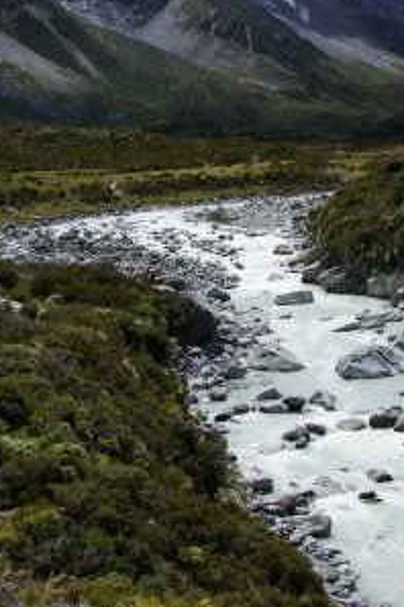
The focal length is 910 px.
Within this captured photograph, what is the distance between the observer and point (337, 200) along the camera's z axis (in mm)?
61638

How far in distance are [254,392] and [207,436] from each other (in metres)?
5.97

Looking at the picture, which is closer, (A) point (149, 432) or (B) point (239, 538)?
(B) point (239, 538)

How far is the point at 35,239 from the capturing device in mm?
70423

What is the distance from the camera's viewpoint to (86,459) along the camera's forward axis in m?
19.2

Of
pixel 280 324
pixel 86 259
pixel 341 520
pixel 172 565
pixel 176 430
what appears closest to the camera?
pixel 172 565

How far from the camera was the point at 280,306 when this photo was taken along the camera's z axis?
4544 cm

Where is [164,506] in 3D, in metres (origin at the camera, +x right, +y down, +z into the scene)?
(-0.73, 3.98, 18.32)

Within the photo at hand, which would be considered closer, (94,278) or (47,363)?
(47,363)

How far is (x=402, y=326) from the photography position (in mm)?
38789

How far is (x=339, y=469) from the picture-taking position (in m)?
23.8

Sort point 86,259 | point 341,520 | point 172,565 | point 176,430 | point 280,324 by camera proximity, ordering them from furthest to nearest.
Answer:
point 86,259
point 280,324
point 176,430
point 341,520
point 172,565

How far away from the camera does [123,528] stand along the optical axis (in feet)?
54.3

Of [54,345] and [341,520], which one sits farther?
[54,345]

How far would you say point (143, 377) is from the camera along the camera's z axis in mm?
29865

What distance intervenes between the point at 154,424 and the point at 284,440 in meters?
4.08

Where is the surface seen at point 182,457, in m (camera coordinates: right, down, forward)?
(-0.46, 3.78, 22.83)

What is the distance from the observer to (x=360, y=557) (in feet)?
62.5

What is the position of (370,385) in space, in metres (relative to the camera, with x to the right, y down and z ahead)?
(5.76, 2.81, 31.13)

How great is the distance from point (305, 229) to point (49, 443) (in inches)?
1981

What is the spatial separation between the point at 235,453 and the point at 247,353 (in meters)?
10.7

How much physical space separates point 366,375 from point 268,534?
46.6ft

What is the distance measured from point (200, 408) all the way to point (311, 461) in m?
6.09
